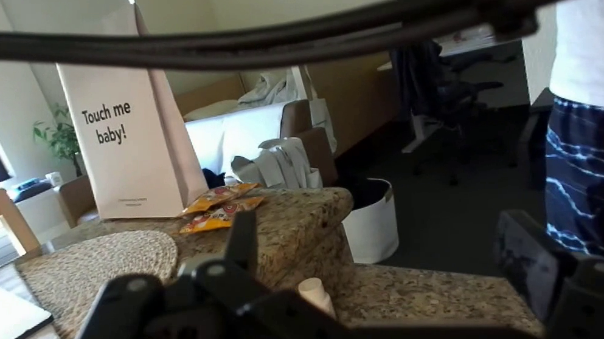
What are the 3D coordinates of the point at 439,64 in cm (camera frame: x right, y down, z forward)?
(90.8, -69.7, 298.7)

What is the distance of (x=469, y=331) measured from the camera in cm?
9.4

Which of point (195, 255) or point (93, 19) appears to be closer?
point (195, 255)

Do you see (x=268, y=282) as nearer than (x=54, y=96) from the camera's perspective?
Yes

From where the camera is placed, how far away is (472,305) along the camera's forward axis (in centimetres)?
46.9

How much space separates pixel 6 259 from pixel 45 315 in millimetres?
3587

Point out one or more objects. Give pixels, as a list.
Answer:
- white bottle (314, 293)

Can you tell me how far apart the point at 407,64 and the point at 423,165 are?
2.703 ft

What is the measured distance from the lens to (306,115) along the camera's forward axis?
2.440m

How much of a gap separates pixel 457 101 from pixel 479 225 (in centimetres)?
109.5

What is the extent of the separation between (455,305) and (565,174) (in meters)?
0.573

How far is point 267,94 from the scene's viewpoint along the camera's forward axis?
3.739 meters

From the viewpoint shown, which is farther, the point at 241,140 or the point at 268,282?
the point at 241,140

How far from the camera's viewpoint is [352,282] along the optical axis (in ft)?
1.870

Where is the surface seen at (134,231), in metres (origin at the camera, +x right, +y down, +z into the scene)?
(-0.240, 0.089, 0.635)

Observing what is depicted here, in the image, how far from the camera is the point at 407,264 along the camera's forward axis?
84.95 inches

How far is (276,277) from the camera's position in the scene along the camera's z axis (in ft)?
1.493

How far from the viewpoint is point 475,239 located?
86.16 inches
